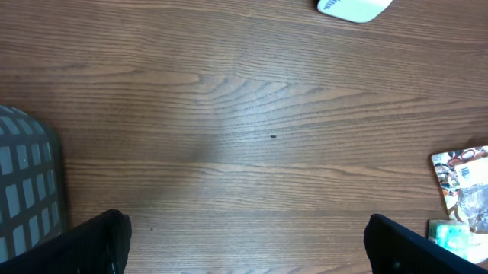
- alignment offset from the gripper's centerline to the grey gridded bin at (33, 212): left: 200 mm / down: 93 mm
